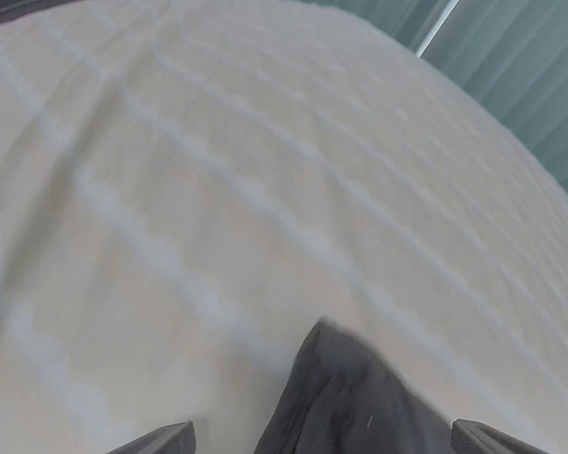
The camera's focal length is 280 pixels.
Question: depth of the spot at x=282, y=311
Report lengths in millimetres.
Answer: Approx. 149 mm

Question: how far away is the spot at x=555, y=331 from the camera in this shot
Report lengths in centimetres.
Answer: Approx. 22.3 cm

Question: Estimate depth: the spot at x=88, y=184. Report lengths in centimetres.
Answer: Approx. 16.2 cm

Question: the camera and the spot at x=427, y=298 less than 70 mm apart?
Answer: Nope

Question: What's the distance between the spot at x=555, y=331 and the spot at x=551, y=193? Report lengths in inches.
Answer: Approx. 21.8 in

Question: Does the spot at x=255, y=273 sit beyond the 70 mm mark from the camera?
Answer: Yep

